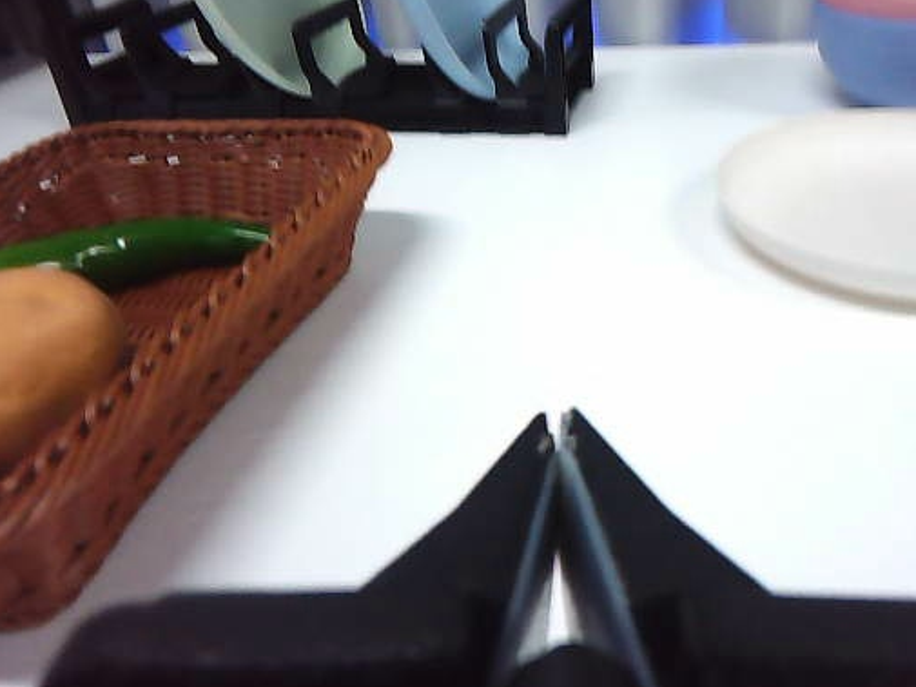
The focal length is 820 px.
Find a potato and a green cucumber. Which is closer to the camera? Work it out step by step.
Potato: pixel (28, 361), depth ≈ 26.5 cm
Green cucumber: pixel (118, 249), depth ≈ 38.1 cm
Compare the depths: 26.5 < 38.1
Closer to the camera: potato
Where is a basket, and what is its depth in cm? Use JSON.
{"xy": [236, 280], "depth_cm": 29.5}
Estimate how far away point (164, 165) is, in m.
0.45
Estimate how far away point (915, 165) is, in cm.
48.1
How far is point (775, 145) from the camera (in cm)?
48.7
